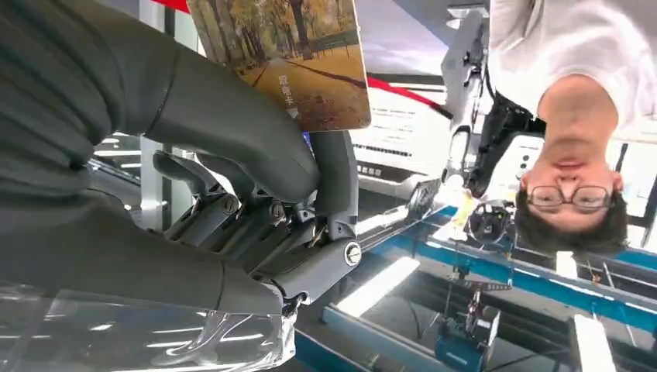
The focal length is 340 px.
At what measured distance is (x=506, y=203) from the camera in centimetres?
182.5

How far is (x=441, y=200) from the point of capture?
198.64 inches

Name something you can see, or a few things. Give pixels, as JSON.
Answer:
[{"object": "card", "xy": [298, 58]}]

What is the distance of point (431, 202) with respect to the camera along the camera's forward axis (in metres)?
4.891
